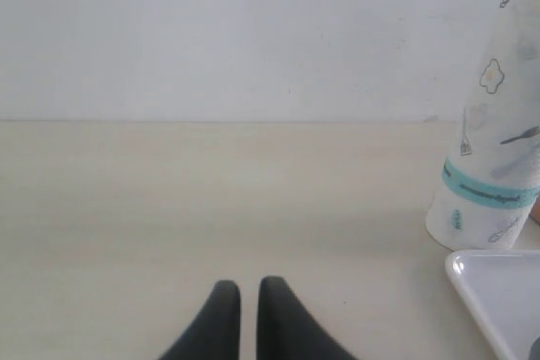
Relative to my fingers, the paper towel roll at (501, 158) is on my right.
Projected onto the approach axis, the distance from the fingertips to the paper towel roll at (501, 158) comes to 26.7 centimeters.
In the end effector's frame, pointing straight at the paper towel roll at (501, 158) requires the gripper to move down.
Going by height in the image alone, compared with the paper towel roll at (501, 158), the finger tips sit lower.
